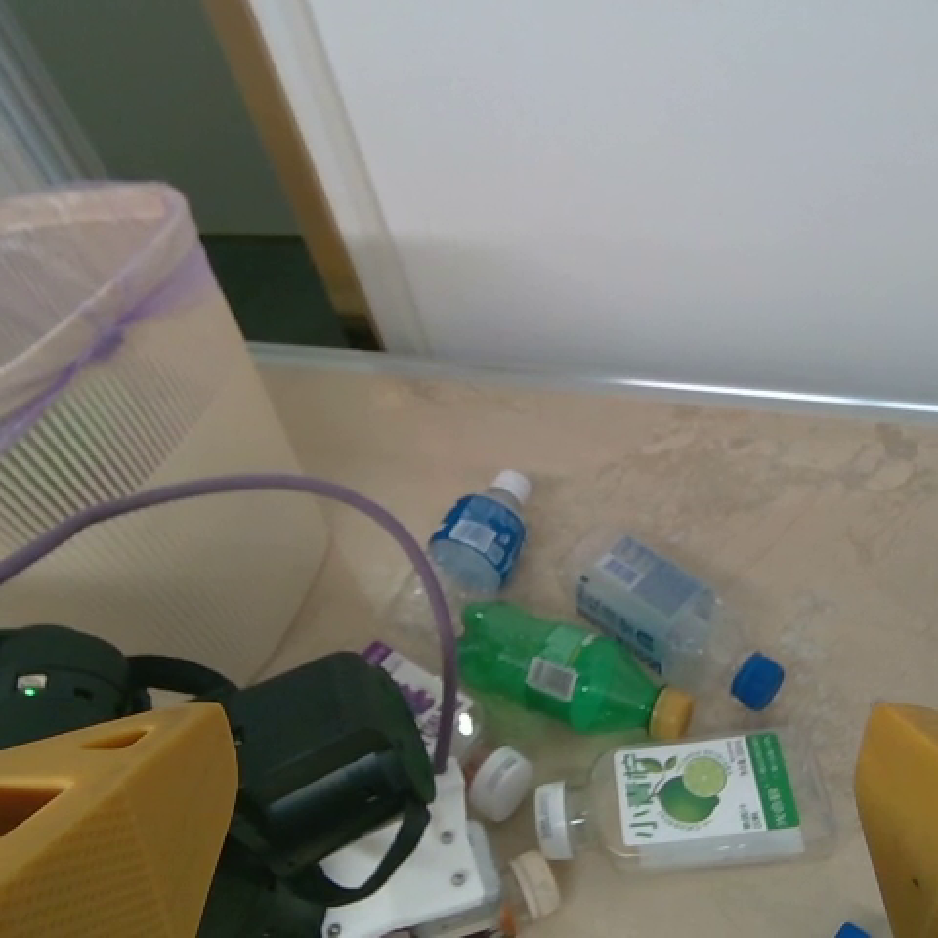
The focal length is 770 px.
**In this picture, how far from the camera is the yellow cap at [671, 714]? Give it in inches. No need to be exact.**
18 inches.

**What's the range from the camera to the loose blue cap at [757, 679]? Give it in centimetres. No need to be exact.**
46 centimetres.

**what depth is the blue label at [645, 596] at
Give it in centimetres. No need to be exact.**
50 centimetres.

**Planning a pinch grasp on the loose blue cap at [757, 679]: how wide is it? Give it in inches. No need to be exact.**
1 inch.

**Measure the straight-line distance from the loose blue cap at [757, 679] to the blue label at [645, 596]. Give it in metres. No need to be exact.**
0.08 metres.

